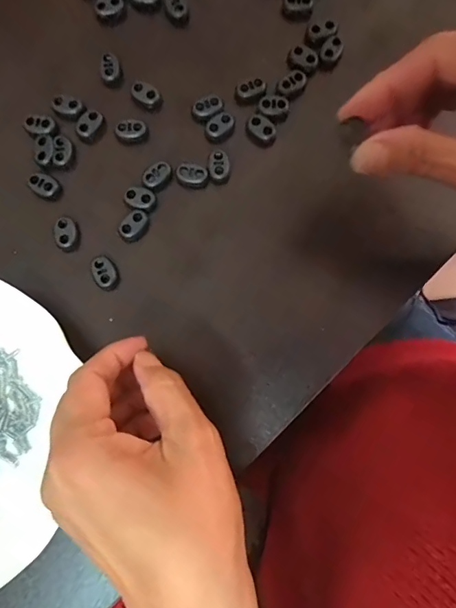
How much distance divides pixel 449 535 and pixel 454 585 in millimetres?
16

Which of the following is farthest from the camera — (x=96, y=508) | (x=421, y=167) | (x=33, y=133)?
(x=33, y=133)

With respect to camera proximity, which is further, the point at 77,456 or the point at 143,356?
the point at 143,356

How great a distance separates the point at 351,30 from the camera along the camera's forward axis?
12.33 inches

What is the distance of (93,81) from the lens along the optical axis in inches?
11.82

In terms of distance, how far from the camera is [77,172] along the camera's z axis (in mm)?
292

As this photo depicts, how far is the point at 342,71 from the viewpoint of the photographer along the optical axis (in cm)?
31.4

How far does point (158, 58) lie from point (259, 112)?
0.280 feet

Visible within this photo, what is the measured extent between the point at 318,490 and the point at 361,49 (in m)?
0.305

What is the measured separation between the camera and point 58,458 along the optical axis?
0.167 metres

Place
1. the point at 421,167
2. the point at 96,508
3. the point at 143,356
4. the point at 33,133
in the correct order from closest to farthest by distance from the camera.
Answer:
the point at 96,508 < the point at 421,167 < the point at 143,356 < the point at 33,133

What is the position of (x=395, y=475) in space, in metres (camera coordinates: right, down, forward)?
(0.083, 0.084, 0.214)

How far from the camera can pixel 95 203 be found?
0.290 m

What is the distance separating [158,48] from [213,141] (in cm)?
8.3

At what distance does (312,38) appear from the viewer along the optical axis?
30.5 cm

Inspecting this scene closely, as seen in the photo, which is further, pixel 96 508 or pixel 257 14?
pixel 257 14

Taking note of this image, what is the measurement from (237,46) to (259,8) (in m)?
0.033

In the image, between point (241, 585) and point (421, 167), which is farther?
point (421, 167)

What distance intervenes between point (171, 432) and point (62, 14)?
0.982 feet

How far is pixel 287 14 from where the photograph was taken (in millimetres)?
310

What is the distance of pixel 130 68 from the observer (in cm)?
30.5

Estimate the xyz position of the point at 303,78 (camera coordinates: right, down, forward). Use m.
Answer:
(0.052, -0.154, 0.298)

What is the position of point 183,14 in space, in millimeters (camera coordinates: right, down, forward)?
(-31, -203, 305)
